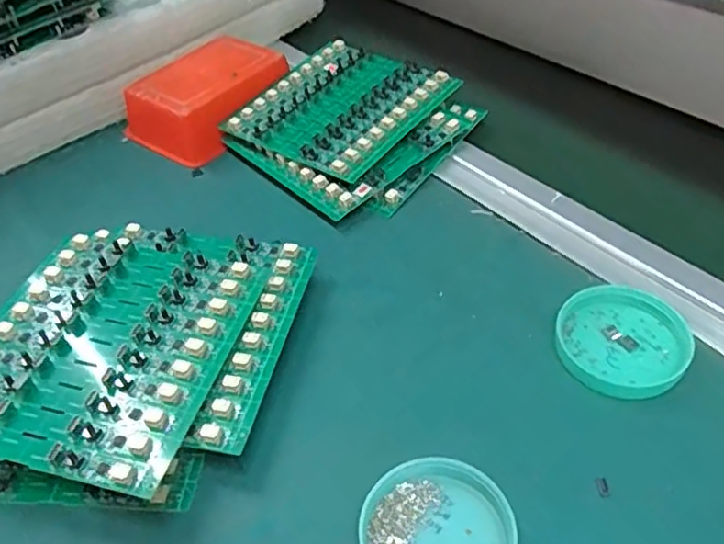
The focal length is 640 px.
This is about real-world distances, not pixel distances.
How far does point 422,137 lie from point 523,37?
226 millimetres

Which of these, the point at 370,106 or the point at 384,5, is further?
the point at 384,5

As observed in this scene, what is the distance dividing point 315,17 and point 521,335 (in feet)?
1.411

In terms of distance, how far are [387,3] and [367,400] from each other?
0.465m

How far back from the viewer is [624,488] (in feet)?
0.951

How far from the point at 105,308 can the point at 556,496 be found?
9.83 inches

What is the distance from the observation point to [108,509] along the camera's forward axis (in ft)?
0.981

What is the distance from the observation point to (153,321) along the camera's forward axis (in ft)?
1.094

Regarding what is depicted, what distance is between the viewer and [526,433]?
1.019 ft

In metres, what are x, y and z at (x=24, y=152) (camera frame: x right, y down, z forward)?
(-0.268, -0.095, 0.506)

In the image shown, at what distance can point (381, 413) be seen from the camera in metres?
0.323

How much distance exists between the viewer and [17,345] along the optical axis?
13.02 inches

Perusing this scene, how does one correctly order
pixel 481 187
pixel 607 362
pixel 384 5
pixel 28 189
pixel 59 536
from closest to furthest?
pixel 59 536
pixel 607 362
pixel 481 187
pixel 28 189
pixel 384 5

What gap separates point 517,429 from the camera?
313 mm

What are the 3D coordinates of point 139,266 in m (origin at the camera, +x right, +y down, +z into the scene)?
(-0.129, -0.003, 0.369)

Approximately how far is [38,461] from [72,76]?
33.7 cm

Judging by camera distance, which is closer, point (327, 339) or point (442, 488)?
point (442, 488)

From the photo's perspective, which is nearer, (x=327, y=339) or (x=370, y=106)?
(x=327, y=339)

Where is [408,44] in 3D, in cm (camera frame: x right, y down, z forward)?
(4.9, -23.9, 67.0)

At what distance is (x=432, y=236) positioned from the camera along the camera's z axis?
0.416 m

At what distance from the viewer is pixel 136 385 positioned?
308mm

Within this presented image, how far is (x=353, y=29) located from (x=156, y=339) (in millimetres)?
446

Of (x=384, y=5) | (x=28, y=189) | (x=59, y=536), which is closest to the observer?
(x=59, y=536)
